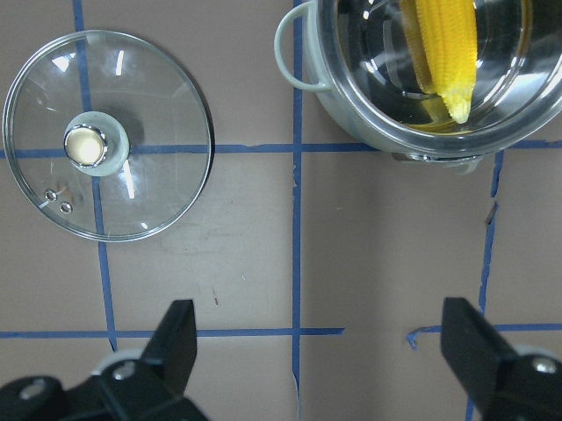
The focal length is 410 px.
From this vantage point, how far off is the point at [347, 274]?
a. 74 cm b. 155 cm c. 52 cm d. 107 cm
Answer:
c. 52 cm
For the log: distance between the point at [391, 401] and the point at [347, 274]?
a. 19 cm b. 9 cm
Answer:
a. 19 cm
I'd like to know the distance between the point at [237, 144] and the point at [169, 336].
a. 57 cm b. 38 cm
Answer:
b. 38 cm
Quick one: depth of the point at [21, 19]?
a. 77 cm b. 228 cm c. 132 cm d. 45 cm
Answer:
d. 45 cm
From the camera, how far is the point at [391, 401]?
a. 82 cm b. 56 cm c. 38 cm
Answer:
b. 56 cm
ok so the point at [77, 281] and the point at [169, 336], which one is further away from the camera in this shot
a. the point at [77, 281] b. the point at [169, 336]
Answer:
a. the point at [77, 281]
